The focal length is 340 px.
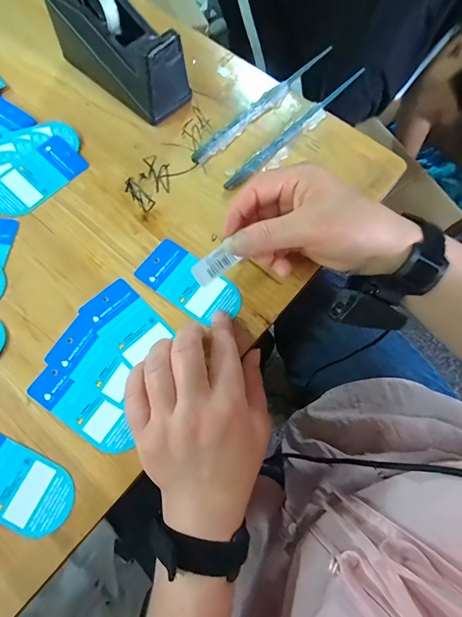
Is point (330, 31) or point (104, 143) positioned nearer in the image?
point (104, 143)

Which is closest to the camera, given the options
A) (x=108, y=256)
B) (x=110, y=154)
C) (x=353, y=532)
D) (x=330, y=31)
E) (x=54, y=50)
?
(x=353, y=532)

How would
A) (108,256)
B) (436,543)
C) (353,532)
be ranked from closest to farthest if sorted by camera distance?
(436,543) < (353,532) < (108,256)

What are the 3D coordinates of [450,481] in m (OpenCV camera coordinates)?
(0.158, 0.126, 0.251)

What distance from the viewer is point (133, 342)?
0.27 metres

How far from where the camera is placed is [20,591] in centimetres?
21.2

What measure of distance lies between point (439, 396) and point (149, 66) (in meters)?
0.51

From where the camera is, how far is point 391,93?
61.0cm

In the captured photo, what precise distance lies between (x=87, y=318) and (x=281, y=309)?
165mm

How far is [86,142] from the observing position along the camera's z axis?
1.127 feet

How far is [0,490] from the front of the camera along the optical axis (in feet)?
0.75

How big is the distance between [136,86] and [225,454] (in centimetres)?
34.5

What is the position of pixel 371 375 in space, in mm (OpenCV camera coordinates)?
(203, 99, 503)

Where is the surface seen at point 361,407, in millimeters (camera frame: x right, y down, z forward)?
(176, 135, 468)

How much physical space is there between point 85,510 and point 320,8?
80.2 centimetres

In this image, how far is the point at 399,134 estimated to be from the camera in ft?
3.29

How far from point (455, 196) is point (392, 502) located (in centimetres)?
115.6

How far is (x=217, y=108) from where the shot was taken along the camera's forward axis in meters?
0.38

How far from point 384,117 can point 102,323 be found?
136.7cm

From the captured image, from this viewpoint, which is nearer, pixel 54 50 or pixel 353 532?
pixel 353 532

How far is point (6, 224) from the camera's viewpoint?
11.99 inches

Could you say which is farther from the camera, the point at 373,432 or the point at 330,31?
the point at 330,31

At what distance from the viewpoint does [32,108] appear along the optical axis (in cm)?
36.0
